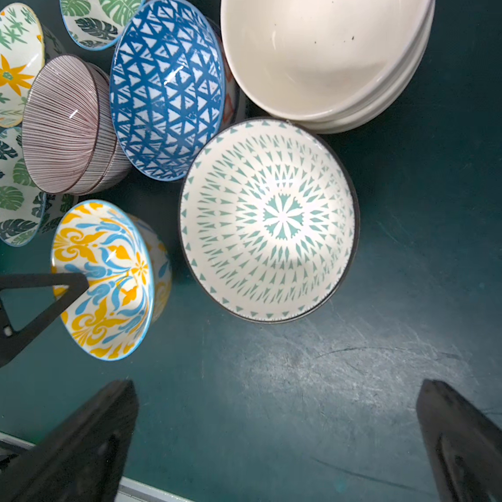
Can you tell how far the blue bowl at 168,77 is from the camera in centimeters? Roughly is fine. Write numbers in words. Twenty-six centimetres
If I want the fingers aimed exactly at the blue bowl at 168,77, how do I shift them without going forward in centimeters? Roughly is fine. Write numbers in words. Nine centimetres left, eight centimetres up
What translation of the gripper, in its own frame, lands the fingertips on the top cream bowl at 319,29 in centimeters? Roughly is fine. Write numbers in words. Three centimetres right, eleven centimetres up, eighteen centimetres forward
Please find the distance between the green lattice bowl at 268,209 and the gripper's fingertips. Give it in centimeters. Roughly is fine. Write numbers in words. Fifteen centimetres
